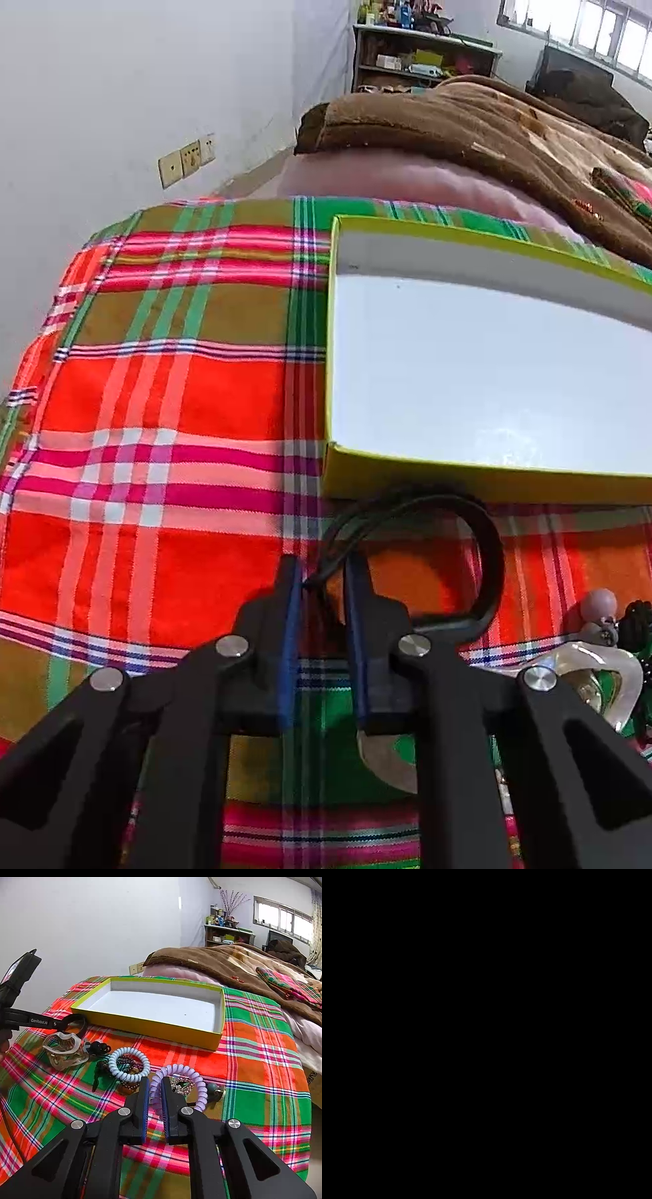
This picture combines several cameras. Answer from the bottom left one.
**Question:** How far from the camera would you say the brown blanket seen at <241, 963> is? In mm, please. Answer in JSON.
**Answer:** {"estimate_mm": 637}

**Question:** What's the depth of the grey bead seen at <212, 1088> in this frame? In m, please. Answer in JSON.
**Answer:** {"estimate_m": 0.159}

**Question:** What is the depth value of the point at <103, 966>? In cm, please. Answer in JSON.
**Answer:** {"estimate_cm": 100.5}

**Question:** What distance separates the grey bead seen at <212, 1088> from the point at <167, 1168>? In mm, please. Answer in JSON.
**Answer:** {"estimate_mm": 100}

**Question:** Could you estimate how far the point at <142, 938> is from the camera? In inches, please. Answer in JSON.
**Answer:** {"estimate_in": 45.0}

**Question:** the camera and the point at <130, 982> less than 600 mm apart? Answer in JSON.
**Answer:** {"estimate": true}

